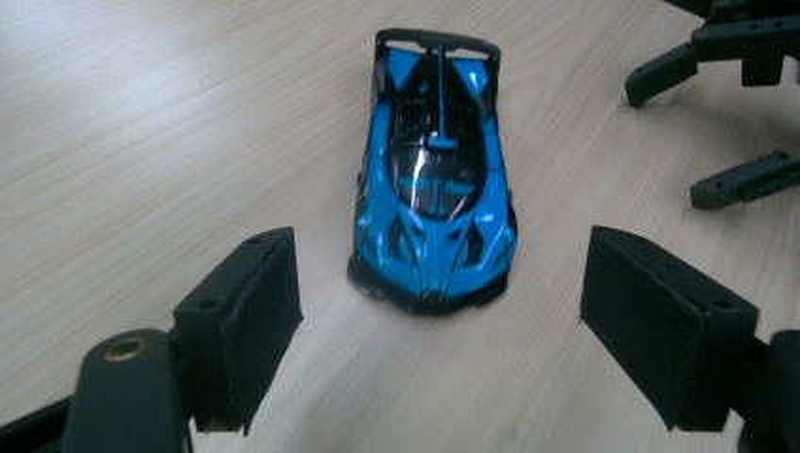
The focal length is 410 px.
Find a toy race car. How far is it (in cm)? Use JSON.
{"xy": [434, 240], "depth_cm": 15.9}
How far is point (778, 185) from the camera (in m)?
0.192
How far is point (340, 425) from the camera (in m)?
0.139
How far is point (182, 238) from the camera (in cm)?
16.9
